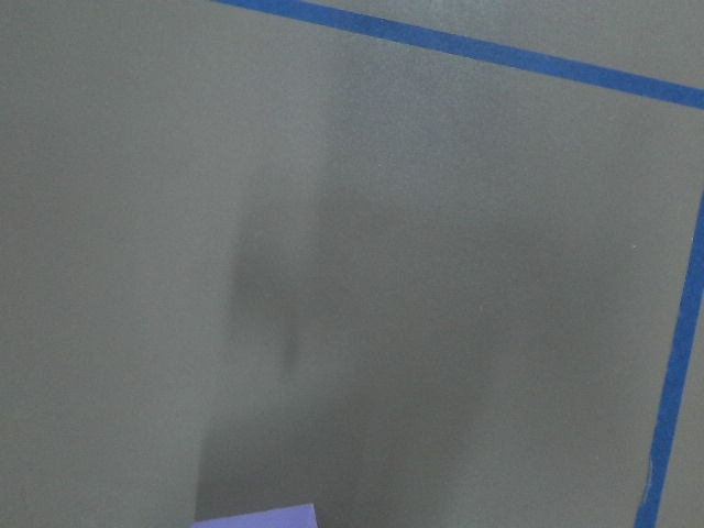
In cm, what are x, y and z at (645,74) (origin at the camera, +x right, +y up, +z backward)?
(15.0, 9.6, -25.8)

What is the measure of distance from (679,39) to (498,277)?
154 millimetres

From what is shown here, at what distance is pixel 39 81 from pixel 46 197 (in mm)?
60

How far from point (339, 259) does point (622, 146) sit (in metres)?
0.154

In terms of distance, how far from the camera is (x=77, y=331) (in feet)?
0.843

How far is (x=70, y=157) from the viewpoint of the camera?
26.0 centimetres

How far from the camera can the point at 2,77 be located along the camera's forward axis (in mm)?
262

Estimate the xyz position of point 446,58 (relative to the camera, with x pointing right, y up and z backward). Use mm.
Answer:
(48, 104, -260)

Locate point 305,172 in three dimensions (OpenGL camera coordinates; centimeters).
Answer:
(-2.4, 4.6, -25.9)

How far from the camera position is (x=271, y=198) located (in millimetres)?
258

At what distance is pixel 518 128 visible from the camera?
25.8 cm

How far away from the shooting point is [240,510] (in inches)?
9.94

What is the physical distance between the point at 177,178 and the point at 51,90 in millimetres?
81

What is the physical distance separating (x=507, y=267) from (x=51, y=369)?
23.7cm

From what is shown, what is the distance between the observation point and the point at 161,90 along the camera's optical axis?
0.261 metres

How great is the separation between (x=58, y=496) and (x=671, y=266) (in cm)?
32.9

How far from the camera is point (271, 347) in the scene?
0.256m

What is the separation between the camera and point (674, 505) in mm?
251
